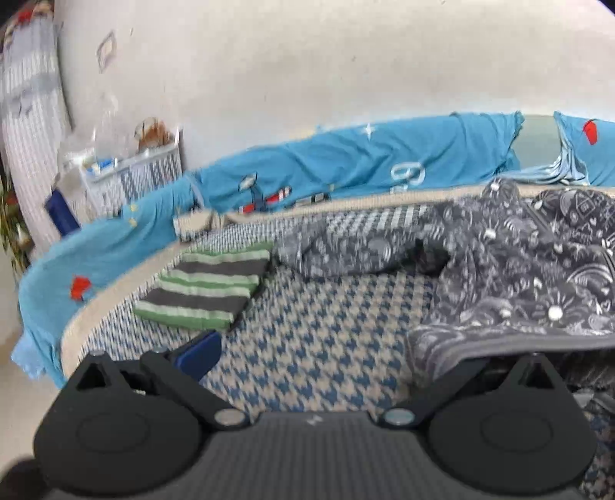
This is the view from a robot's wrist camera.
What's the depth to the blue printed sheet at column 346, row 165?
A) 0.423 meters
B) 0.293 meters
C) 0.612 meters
C

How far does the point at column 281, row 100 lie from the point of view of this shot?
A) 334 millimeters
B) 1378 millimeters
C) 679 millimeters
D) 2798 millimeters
C

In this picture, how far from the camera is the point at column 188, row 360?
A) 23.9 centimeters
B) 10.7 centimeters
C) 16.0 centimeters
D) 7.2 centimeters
B

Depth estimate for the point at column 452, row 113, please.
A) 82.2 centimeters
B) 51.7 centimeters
B

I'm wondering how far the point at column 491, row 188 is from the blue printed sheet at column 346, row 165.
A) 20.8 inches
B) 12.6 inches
B

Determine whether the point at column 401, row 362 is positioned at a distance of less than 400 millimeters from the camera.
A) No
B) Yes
B

